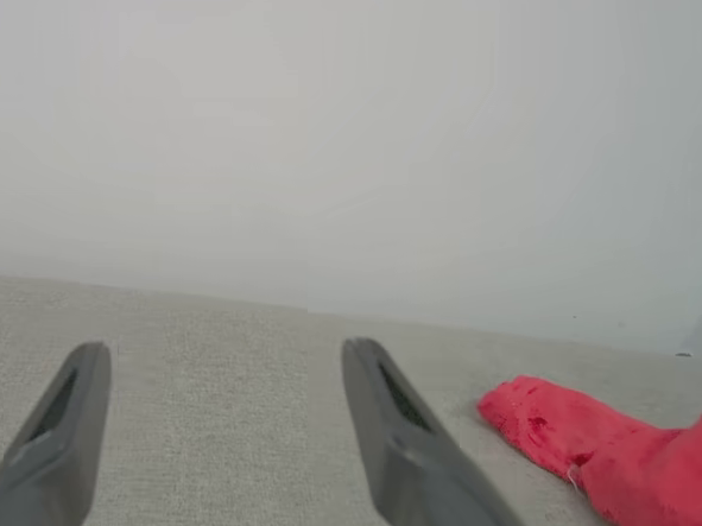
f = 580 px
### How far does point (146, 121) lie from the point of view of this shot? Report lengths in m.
0.528m

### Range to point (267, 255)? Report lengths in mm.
624mm

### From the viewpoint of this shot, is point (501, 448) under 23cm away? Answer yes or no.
No

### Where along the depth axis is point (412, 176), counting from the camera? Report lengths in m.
0.633m

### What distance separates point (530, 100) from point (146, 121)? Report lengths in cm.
38.2cm

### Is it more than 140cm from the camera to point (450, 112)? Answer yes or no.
No

